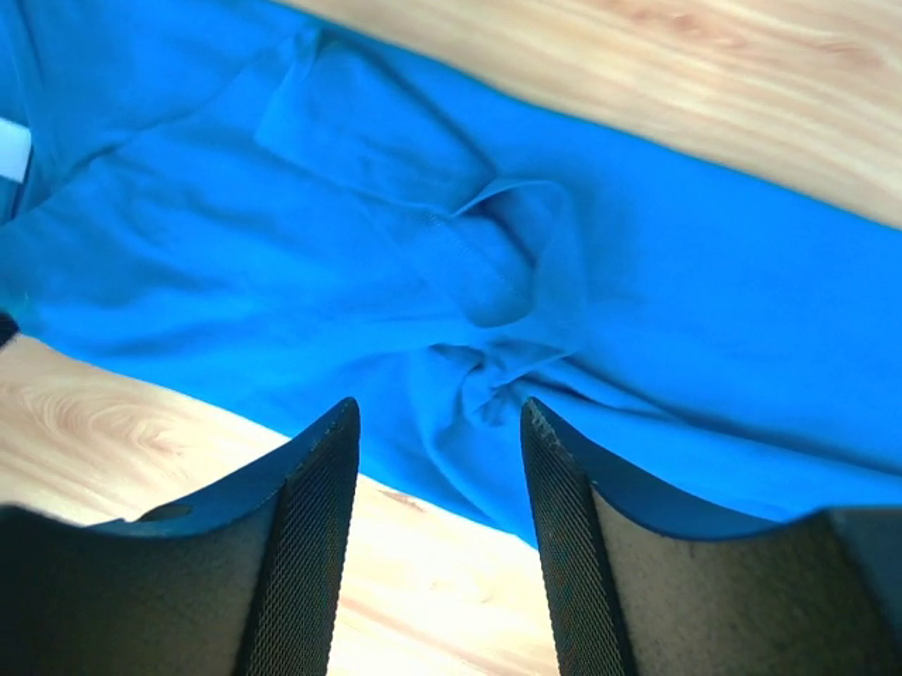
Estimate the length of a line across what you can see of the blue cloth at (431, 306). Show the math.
Physical size: about 18.2 cm
Edge pixels: (370, 475), (507, 99)
Apparent size = sqrt((507 - 370)^2 + (475 - 99)^2) = 400 px
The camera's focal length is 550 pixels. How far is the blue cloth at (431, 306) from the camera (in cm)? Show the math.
Depth = focal length * physical size / apparent size = 550 * 18.2 / 400 = 25.0 cm
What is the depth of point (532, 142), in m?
0.221
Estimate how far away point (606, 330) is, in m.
0.236
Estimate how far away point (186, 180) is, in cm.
23.9
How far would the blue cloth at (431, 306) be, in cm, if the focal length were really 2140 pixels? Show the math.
Depth = focal length * physical size / apparent size = 2140 * 18.2 / 400 = 97.4 cm
